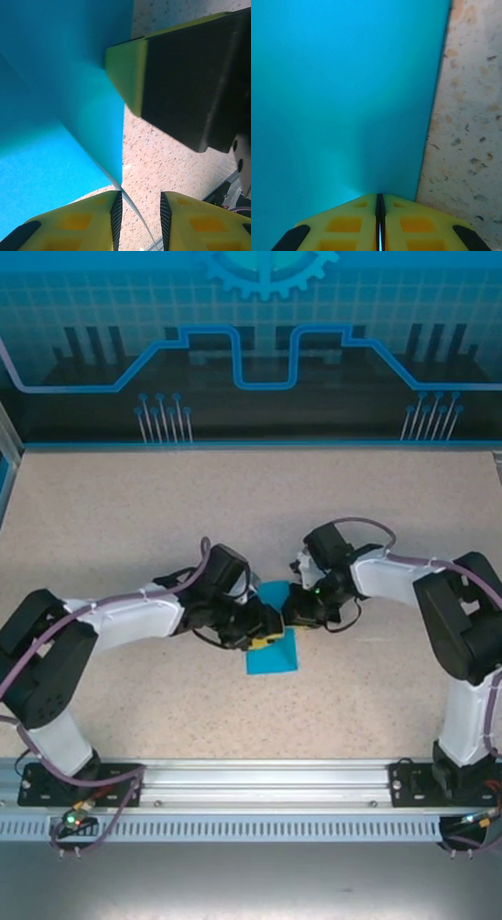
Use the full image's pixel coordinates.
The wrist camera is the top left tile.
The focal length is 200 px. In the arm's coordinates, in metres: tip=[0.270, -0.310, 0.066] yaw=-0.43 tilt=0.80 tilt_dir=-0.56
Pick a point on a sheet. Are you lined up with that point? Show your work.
Sheet: pixel (34, 131)
Where the gripper would land, going straight down: (78, 147)
Error right in the image ≈ -0.021 m
Error up in the image ≈ 0.022 m
Image right, in the arm's axes = (cos(yaw), sin(yaw)) = (cos(-0.43), sin(-0.43)) = (0.909, -0.417)
Image up, in the arm's axes = (-sin(yaw), cos(yaw)) = (0.417, 0.909)
Move = error right × image right + error up × image up = -0.021 × (0.909, -0.417) + 0.022 × (0.417, 0.909) = (-0.010, 0.029) m
Target = tip + move = (0.270, -0.310) + (-0.010, 0.029) = (0.260, -0.281) m
Length of the move = √((-0.010)² + 0.029²) = 0.031 m
Lined up (within 0.02 m)? 0.031 ≥ 0.02, so no
